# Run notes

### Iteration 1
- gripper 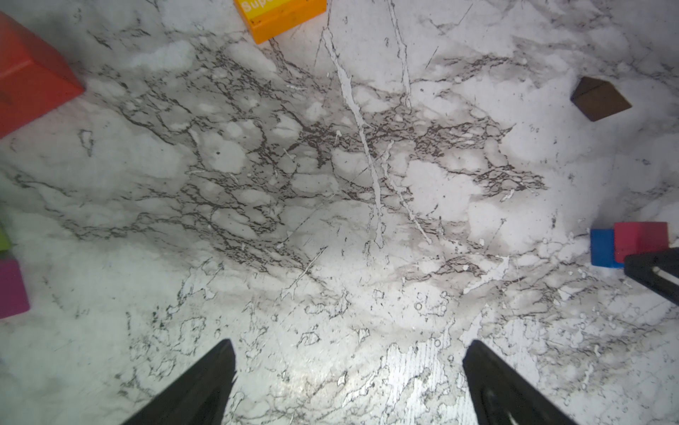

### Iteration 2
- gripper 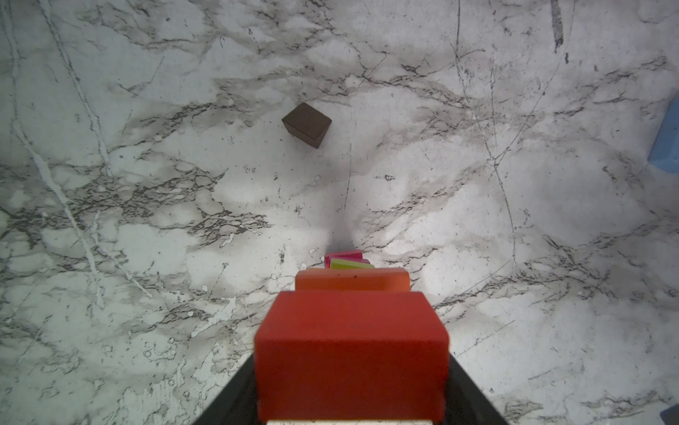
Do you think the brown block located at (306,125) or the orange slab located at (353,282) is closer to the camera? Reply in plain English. Of the two, the brown block located at (306,125) and the orange slab located at (353,282), the one nearest the camera is the orange slab.
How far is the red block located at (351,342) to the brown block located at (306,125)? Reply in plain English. In the real scene, the red block located at (351,342) and the brown block located at (306,125) are separated by 15.9cm, point to point.
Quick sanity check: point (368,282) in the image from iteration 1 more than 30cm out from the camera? no
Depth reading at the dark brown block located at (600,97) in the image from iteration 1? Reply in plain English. The dark brown block located at (600,97) in the image from iteration 1 sits 19.4cm from the camera.
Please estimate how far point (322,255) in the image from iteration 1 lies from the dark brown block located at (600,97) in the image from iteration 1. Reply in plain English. The dark brown block located at (600,97) in the image from iteration 1 lies at a distance from point (322,255) in the image from iteration 1 of about 25.3cm.
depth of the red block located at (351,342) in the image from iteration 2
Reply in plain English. The scene depth at the red block located at (351,342) in the image from iteration 2 is 7.1cm.
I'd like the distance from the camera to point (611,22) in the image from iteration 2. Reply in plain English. Point (611,22) in the image from iteration 2 appears at a camera distance of 22.3cm.
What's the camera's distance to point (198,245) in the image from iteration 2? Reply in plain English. The distance from the camera to point (198,245) in the image from iteration 2 comes out to 20.3cm.
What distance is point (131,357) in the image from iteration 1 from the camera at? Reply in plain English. Measured from the camera, point (131,357) in the image from iteration 1 is 15.0cm away.
